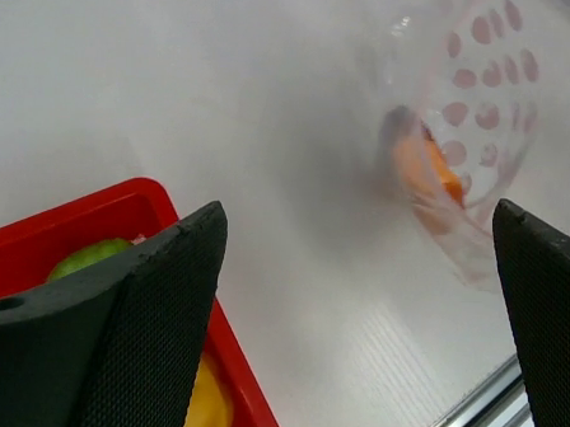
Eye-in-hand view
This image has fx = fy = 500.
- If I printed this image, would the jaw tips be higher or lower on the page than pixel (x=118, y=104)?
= lower
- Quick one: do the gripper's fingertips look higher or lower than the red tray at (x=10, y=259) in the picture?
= higher
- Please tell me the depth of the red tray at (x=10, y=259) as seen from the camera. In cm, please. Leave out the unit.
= 34.1
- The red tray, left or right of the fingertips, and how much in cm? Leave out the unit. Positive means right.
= -23.8
